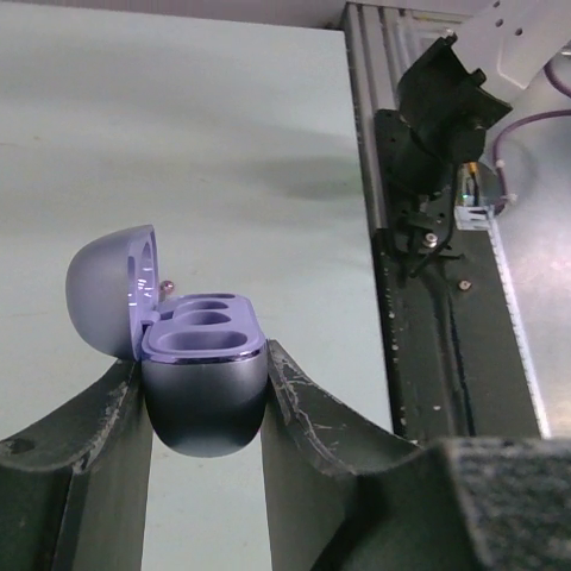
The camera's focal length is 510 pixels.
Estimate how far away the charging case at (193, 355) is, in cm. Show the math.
Actual size ≈ 5.4 cm
Endpoints: (102, 237), (255, 434)
Size in pixels = √((255 - 102)² + (434 - 237)²) = 249 px
Depth = focal length × actual size / size in pixels = 510 × 5.4 / 249 = 11.1 cm
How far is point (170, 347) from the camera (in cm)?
10.9
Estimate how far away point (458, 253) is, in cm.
50.6
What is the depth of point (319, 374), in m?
0.446
